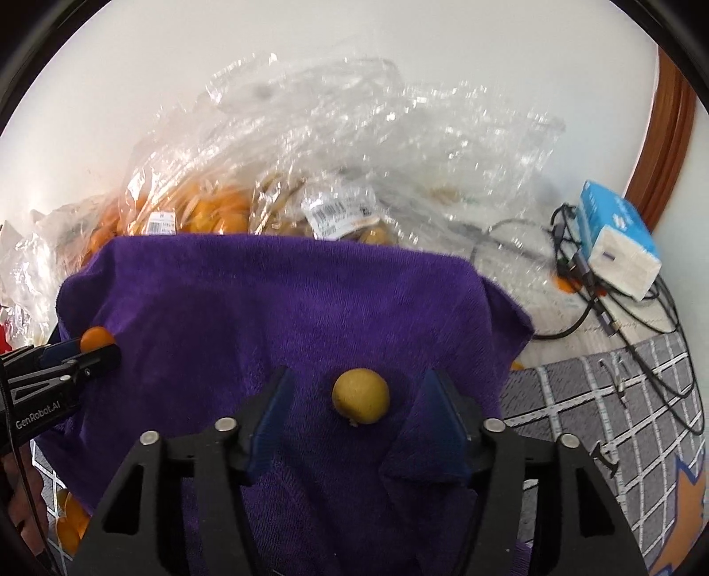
Prompt: Given 0.4 m, is point 415,212 nearer the camera than that? Return a boolean.
Response: True

Prompt: Given 0.3 m, is point 414,423 nearer the camera than that? Return a boolean.
Response: True

Prompt: Given 0.071 m, is point 387,274 nearer the camera than that? Return a boolean.
Response: False

Prompt: Given 0.4 m, is point 495,235 nearer the camera than that? Return a boolean.
Response: True

